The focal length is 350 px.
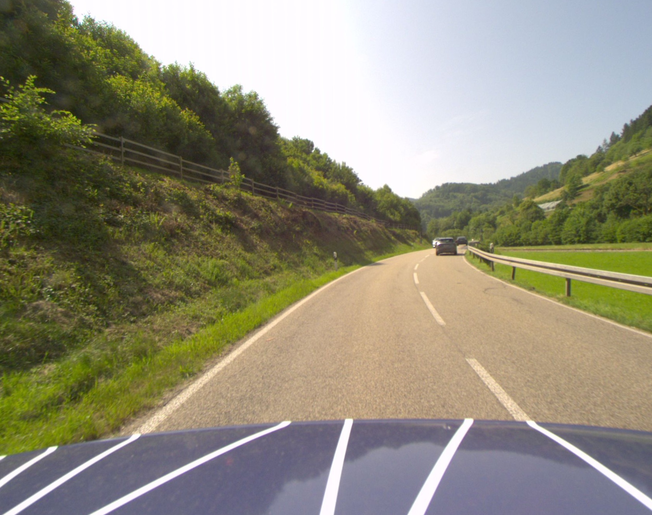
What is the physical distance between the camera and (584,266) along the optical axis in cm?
3900

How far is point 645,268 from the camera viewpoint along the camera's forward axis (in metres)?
32.8

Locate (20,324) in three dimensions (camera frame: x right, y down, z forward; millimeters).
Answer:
(-3807, 827, 4766)

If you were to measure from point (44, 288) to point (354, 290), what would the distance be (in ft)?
27.8

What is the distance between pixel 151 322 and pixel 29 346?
198 cm

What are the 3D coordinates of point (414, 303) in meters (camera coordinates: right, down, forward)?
(2.39, 1.20, 9.32)

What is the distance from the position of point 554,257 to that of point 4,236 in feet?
206

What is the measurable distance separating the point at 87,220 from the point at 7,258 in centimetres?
197

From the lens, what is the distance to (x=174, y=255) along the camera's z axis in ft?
30.2

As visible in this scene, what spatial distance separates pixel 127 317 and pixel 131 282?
111 centimetres

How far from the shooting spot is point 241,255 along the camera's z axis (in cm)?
1196

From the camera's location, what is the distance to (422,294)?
10.8 metres

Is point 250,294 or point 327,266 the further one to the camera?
point 327,266

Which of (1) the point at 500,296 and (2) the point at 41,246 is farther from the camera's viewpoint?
(1) the point at 500,296

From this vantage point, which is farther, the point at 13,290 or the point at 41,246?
the point at 41,246

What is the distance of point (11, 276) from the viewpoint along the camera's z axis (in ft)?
17.5

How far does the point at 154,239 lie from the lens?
360 inches

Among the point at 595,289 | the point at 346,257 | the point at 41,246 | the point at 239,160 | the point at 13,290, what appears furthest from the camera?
the point at 239,160

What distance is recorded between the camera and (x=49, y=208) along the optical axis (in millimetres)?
7445

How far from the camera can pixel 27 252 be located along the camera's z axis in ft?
19.7

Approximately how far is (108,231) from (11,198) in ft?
5.61

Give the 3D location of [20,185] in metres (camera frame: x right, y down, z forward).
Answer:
(-6.19, -1.49, 7.62)

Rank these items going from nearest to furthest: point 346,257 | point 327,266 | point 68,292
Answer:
point 68,292 < point 327,266 < point 346,257
